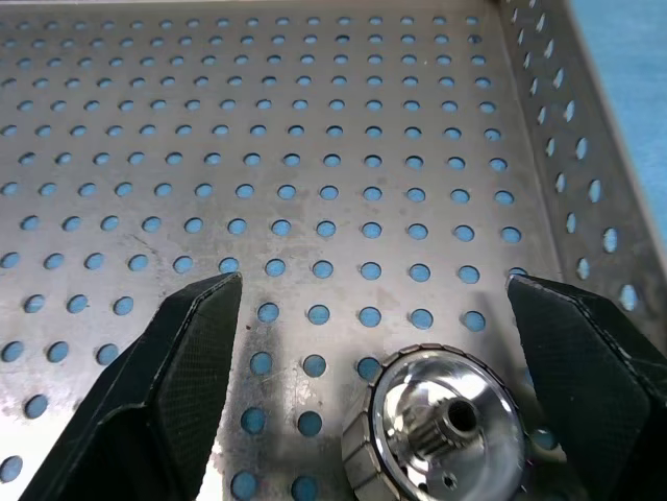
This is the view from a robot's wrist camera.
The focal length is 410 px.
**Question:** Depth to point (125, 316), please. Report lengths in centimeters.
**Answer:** 12.1 cm.

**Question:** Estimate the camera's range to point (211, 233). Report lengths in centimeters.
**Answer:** 13.5 cm.

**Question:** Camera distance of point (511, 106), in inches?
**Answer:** 6.2 in.

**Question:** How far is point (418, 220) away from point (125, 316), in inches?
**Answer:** 3.8 in.

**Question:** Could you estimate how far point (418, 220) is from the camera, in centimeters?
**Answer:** 13.5 cm.

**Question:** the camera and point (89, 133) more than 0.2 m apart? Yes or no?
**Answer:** No.

